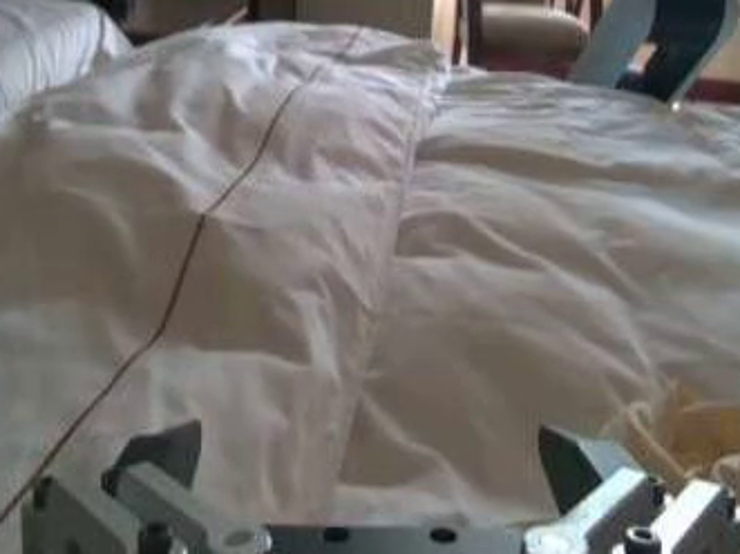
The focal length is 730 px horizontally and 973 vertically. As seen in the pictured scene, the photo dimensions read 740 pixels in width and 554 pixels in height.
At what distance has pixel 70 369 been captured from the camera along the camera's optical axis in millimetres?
539

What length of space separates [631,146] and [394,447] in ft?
2.672

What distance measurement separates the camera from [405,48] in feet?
4.821

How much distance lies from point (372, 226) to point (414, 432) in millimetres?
242

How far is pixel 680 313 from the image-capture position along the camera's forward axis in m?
0.757

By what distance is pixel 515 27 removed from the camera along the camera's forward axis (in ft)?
10.381

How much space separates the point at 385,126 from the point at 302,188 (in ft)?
0.892

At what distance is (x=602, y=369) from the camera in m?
0.655

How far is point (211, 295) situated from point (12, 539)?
0.825ft

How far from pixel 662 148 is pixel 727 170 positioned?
112 mm

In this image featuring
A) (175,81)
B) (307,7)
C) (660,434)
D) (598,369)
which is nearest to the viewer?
(660,434)

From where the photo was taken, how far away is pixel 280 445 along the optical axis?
1.648ft

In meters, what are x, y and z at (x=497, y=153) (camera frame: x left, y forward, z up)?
(-0.194, 1.112, 0.144)

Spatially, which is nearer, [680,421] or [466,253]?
[680,421]

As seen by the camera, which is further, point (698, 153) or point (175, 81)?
point (698, 153)

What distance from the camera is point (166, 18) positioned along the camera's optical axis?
1979 mm

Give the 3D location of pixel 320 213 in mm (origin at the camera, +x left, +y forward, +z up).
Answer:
(51, 738, 50)

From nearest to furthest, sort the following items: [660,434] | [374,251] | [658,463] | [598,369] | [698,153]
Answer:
[658,463]
[660,434]
[598,369]
[374,251]
[698,153]

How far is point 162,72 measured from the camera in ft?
3.445

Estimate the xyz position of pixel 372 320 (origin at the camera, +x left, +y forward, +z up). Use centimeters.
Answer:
(-0.1, 67.7, -2.9)

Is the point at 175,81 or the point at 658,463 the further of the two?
the point at 175,81

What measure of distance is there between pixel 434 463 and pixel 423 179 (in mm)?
478

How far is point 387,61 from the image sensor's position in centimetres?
142.0
